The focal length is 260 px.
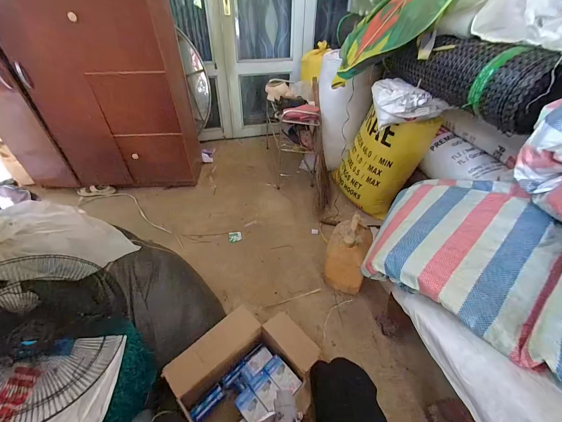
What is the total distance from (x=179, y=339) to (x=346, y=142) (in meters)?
1.423

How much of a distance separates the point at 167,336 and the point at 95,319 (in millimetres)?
224

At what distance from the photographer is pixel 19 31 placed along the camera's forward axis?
4.229 ft

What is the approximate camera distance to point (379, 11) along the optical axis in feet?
4.700

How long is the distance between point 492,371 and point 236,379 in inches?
30.58

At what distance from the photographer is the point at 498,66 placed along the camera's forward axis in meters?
0.864

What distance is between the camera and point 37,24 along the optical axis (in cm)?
128.0

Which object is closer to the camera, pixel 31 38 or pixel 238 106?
pixel 31 38

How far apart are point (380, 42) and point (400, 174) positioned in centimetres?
71.9

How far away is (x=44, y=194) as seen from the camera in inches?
76.07

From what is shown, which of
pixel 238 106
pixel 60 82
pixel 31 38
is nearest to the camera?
pixel 31 38

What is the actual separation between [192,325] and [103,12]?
156.2 cm

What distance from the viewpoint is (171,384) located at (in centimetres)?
83.8

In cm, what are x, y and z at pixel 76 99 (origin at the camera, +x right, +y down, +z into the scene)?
(-116.8, -63.5, 149.3)

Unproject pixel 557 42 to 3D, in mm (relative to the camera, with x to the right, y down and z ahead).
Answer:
(843, -513, 794)

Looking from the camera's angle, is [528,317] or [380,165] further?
[380,165]

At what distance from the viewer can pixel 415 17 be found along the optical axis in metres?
1.134

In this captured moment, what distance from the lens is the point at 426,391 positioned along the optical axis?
0.997m

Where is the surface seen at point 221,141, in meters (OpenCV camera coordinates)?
(-0.544, -0.635, 2.401)

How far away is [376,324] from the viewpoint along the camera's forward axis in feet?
3.932

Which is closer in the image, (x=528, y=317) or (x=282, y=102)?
(x=528, y=317)

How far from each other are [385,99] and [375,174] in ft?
1.455

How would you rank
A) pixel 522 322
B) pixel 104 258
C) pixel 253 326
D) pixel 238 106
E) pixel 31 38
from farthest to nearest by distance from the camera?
1. pixel 238 106
2. pixel 31 38
3. pixel 253 326
4. pixel 104 258
5. pixel 522 322
